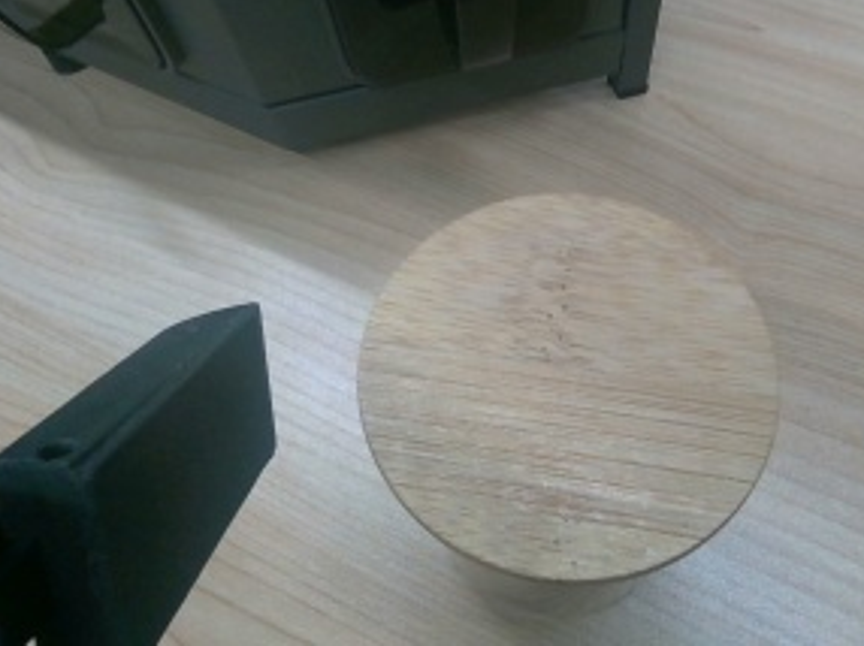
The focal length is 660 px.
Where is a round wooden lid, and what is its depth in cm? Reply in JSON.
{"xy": [569, 381], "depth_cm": 9.8}
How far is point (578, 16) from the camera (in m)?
0.204
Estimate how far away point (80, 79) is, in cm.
25.6
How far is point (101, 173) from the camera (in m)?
0.231
